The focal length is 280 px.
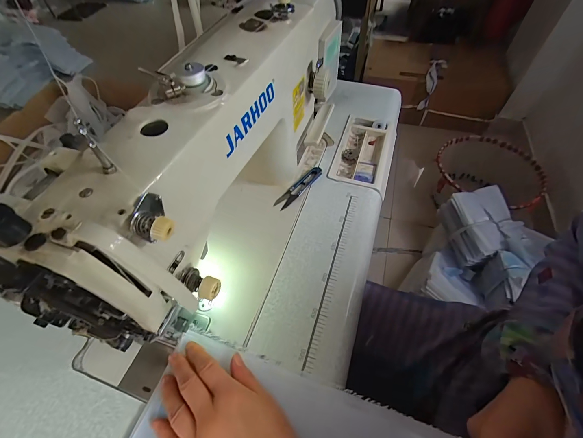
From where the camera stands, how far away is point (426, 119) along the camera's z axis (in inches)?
64.44

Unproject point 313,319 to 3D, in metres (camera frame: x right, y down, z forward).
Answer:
(0.027, 0.124, 0.350)

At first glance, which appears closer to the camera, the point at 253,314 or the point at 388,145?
the point at 253,314

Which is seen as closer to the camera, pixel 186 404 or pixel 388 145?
pixel 186 404

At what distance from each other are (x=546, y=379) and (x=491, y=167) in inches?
56.75

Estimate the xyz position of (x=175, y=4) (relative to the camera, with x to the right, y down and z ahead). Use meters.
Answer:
(-0.238, -0.442, 0.586)

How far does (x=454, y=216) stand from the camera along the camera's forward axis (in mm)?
1009

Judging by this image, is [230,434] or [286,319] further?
[286,319]

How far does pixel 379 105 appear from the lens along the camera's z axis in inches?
25.07

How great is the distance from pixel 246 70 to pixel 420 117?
1617 millimetres

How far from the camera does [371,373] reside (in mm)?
470

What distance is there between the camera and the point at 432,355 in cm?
46.7

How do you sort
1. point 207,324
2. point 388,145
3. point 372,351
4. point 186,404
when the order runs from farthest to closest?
point 388,145 > point 372,351 > point 207,324 > point 186,404

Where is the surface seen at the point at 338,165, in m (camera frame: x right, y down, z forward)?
(0.085, -0.097, 0.514)

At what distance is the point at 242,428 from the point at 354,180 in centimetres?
37.5

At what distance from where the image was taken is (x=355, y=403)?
0.966ft

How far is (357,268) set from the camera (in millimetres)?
391

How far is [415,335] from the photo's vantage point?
1.611ft

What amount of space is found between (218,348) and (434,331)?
369 mm

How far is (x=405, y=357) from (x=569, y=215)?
1.319 m

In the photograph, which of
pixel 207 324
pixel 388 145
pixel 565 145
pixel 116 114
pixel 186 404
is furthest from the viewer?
pixel 565 145

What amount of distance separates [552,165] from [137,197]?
1571 millimetres

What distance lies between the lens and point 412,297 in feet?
1.761
